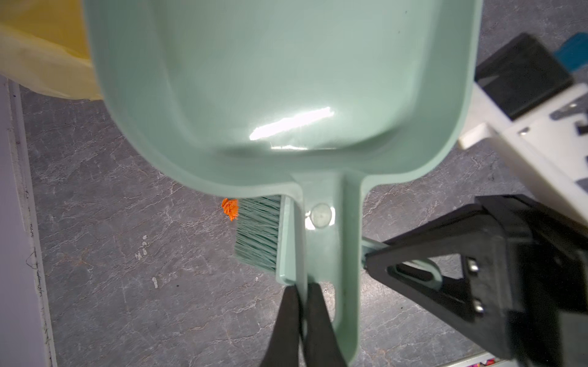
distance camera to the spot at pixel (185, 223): 33.8 centimeters.
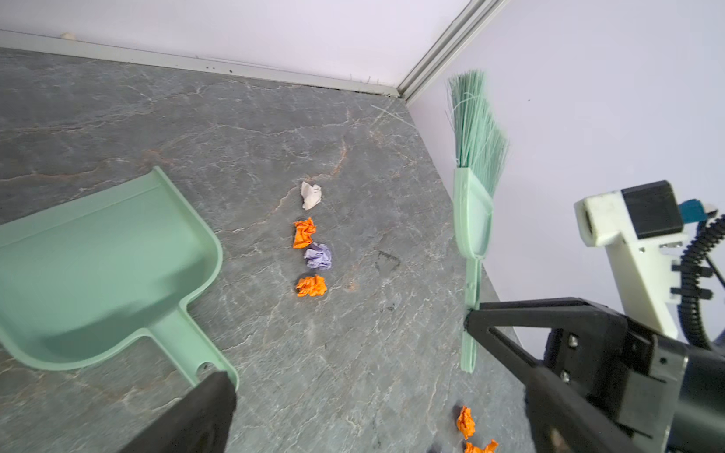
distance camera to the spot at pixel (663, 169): 41.9 centimeters.
